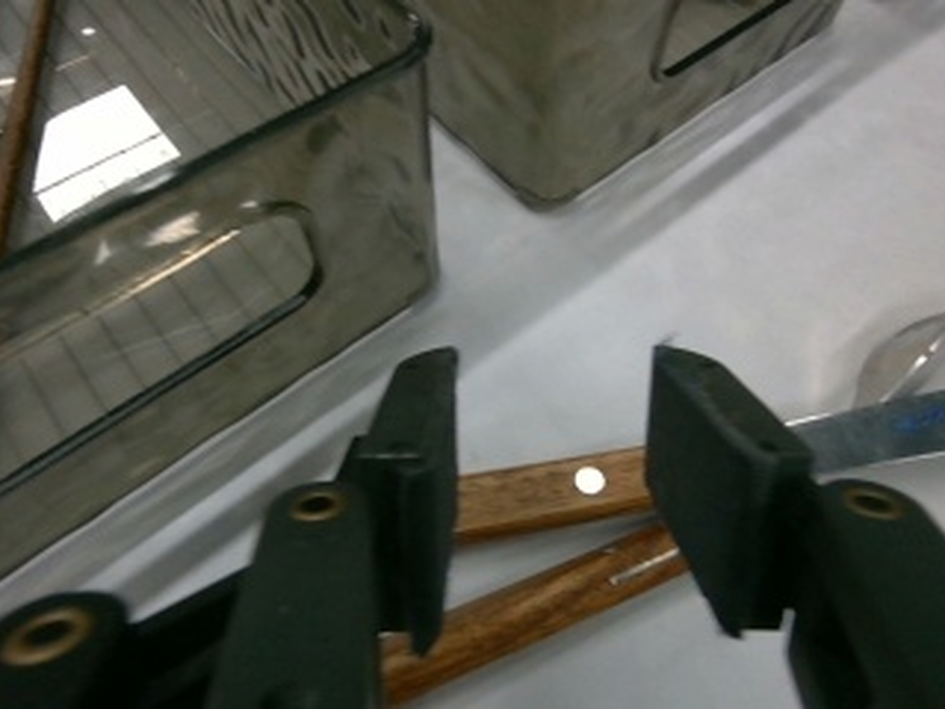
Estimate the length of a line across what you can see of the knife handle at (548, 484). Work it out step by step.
Actual size ~ 1.5 cm
Edge pixels: (545, 461), (556, 528)
Size in the image = sqrt((556 - 545)**2 + (528 - 461)**2) = 68 px
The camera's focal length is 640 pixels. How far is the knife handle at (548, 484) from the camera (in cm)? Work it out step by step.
Distance from the camera = focal length * actual size / size in the image = 640 * 1.5 / 68 = 14.1 cm
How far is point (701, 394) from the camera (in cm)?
8.3
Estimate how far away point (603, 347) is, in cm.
17.2
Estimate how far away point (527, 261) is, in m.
0.18
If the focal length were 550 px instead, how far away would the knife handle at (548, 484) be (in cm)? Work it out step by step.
Distance from the camera = focal length * actual size / size in the image = 550 * 1.5 / 68 = 12.1 cm
